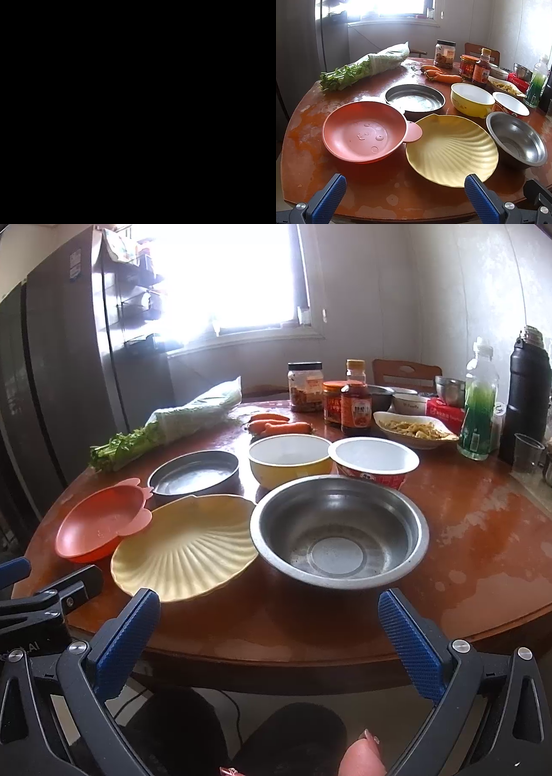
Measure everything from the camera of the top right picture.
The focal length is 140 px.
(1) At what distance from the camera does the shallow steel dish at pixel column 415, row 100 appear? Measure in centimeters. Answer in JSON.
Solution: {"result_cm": 35.8}
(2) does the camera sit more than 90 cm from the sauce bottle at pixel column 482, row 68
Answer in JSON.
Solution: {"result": false}
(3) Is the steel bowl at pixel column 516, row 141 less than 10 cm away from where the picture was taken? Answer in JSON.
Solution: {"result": false}
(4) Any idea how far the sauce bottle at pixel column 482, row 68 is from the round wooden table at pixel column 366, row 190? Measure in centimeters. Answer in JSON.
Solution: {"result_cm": 51.9}
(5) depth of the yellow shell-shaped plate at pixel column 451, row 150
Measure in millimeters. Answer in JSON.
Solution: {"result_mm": 218}
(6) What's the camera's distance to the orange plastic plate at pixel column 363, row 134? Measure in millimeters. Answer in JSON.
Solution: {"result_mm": 231}
